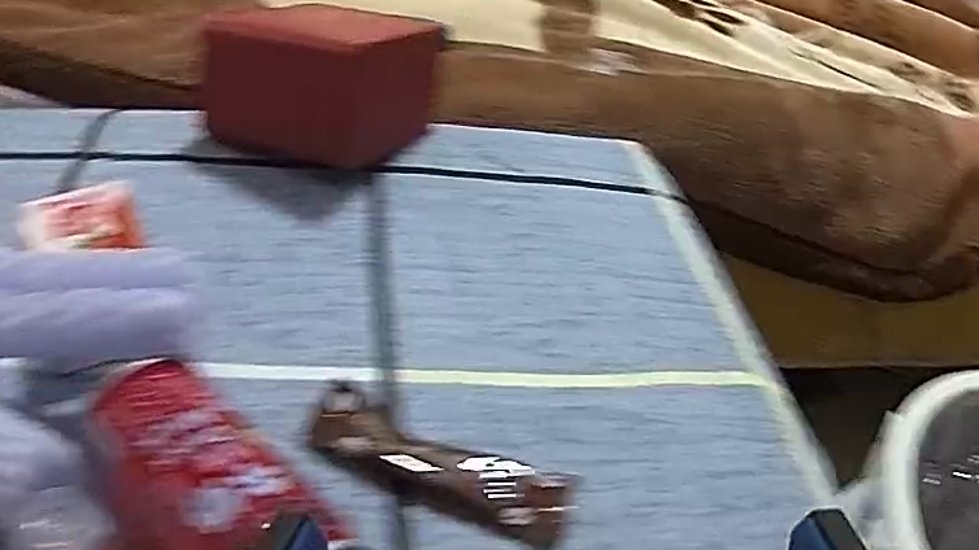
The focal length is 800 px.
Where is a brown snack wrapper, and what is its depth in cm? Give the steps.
Position in the image: (457, 479)
Edges: (310, 415), (568, 525)
Span in the image = √((568 - 310)² + (525 - 415)²) = 280 px
Real span ≈ 9.5 cm
Depth = focal length × real span / span in the image = 800 × 9.5 / 280 = 27.1 cm
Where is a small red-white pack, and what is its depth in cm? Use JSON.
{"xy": [85, 215], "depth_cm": 27.7}
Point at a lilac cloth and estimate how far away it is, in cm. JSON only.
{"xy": [46, 304], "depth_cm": 21.0}
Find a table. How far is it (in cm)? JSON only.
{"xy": [542, 265], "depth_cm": 37.0}
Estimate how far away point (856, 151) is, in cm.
72.5
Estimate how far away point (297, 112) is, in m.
0.369
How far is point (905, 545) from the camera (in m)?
0.275
